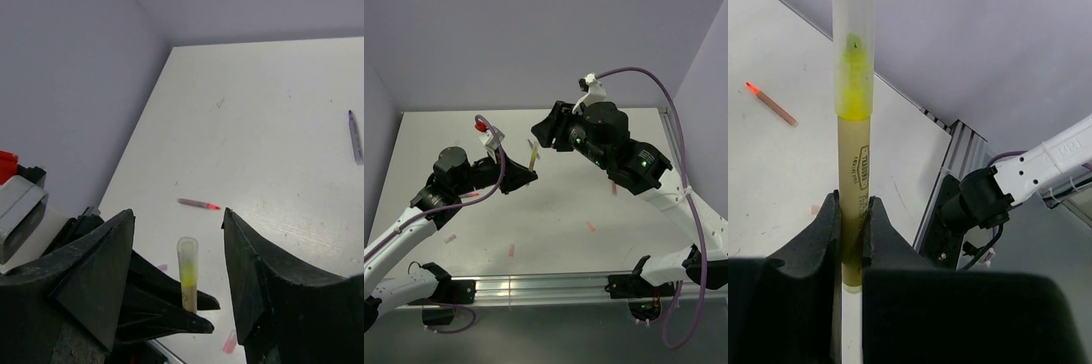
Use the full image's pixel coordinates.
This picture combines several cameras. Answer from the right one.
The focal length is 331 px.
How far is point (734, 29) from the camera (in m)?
0.595
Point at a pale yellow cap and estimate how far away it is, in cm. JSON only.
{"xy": [855, 10], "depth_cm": 8.9}
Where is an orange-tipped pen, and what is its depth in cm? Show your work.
Location: (773, 104)
Endpoints: (746, 82), (796, 125)
Apparent size = √((796 - 746)² + (125 - 82)²) = 66 px
True size ≈ 10.8 cm
Distance = focal length · true size / apparent size = 331 · 10.8 / 66 = 54.2 cm
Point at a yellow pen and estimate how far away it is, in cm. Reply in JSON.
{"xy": [855, 158], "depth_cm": 11.0}
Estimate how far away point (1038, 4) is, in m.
0.582
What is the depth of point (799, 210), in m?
0.476
